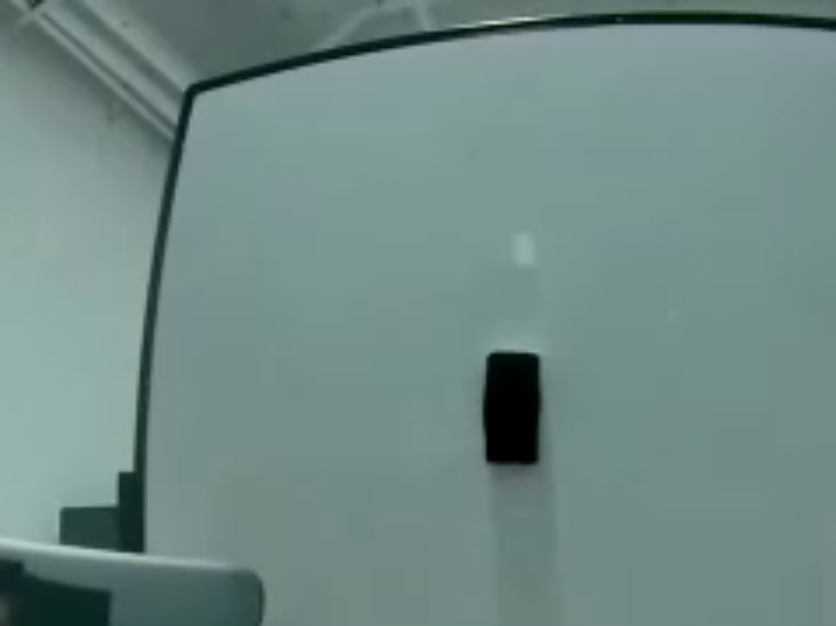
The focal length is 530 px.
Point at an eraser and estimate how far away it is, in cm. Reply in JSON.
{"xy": [512, 407], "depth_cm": 49.7}
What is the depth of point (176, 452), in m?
0.574
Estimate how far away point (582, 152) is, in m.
0.555
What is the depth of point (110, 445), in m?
2.123
